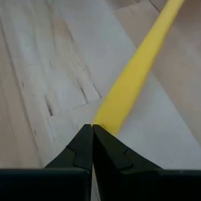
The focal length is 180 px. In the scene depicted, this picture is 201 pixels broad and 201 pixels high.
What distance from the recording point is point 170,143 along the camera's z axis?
0.115 meters

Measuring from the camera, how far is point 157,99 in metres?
0.125

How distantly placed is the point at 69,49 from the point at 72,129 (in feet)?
0.207

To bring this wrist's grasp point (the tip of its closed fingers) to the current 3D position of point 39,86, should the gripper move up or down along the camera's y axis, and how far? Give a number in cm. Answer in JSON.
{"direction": "up", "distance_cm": 2.9}

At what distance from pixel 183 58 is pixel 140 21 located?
0.046 m

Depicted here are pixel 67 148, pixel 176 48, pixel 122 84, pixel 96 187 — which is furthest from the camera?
pixel 176 48

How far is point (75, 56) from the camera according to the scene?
0.136m

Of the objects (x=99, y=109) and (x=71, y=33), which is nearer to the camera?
(x=99, y=109)

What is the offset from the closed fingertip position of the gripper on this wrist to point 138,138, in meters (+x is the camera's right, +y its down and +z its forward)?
(0.027, 0.004, 0.004)

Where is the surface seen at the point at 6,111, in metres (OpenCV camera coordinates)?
(-0.062, 0.007, 0.113)

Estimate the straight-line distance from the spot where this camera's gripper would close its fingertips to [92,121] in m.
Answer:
0.009

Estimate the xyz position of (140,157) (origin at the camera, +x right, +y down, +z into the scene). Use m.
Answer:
(0.014, 0.021, 0.069)

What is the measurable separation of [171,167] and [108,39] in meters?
0.098

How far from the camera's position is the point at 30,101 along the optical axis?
0.387 feet

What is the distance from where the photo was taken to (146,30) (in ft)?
0.496

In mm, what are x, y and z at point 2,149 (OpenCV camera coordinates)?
(-60, 30, 104)

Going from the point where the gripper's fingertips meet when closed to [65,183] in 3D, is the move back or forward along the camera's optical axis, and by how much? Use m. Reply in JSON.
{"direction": "back", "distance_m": 0.075}

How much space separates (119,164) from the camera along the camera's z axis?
0.063m

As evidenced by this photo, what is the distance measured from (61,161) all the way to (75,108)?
0.197ft

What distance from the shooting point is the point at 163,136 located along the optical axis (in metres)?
0.116

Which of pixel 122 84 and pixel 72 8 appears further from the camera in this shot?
pixel 72 8

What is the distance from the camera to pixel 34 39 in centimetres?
13.9

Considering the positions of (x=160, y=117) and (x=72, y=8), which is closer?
(x=160, y=117)

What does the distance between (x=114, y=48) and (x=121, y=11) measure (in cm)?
4.1

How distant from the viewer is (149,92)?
0.127 metres

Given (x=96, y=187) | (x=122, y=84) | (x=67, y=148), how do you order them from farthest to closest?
(x=122, y=84), (x=96, y=187), (x=67, y=148)
